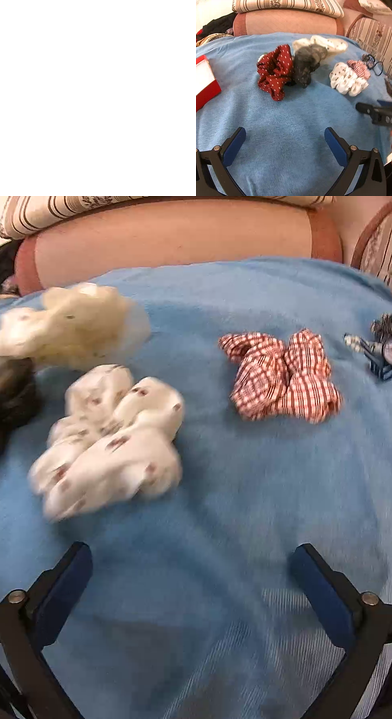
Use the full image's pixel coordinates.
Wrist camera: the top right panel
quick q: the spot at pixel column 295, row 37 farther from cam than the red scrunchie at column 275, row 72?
Yes.
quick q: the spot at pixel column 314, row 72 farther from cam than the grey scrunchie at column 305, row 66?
Yes.
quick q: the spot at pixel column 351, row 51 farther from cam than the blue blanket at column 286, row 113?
Yes.
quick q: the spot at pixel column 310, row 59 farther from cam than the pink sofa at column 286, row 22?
No.
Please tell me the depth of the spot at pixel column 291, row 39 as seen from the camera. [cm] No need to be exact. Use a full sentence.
From the lens, the spot at pixel column 291, row 39 is about 33 cm away.
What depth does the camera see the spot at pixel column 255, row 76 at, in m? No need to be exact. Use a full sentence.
In this image, the depth of the spot at pixel column 255, row 76 is roughly 0.18 m.
